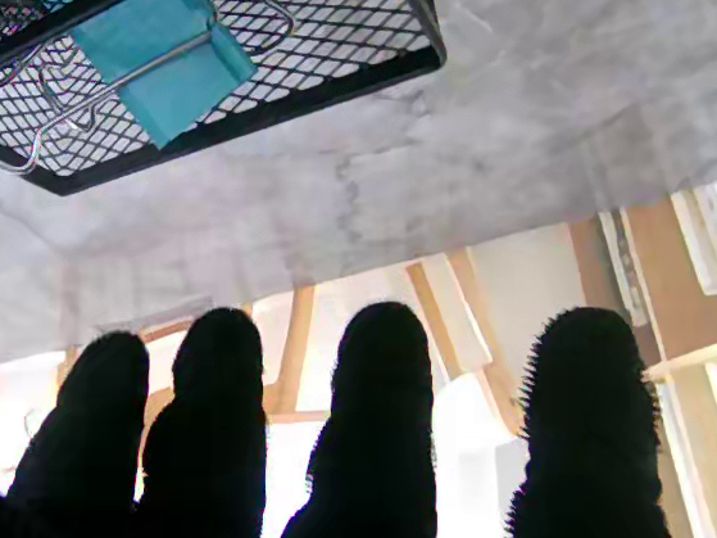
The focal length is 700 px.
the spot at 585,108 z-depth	0.361 m
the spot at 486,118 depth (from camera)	0.356 m
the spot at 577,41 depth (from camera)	0.309 m
